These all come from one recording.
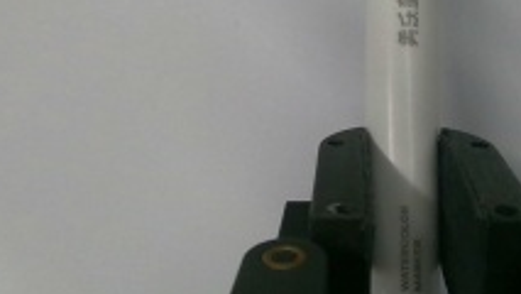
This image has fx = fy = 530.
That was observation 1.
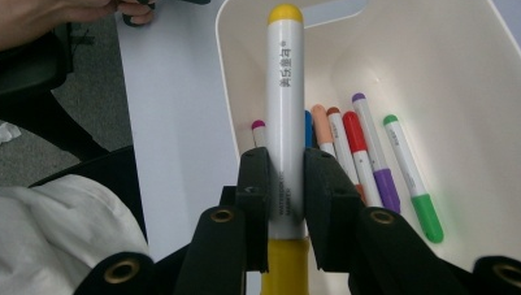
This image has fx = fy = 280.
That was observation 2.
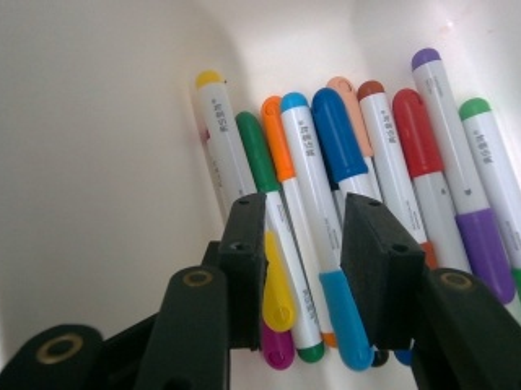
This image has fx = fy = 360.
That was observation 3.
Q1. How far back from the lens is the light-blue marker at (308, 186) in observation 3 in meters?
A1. Roughly 0.179 metres from the viewpoint.

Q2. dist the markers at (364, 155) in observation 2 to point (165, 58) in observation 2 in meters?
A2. About 0.272 metres.

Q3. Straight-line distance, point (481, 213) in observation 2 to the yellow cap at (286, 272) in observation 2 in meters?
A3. Estimated: 0.230 metres.

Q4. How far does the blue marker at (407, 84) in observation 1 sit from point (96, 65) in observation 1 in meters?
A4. They're about 0.100 metres apart.

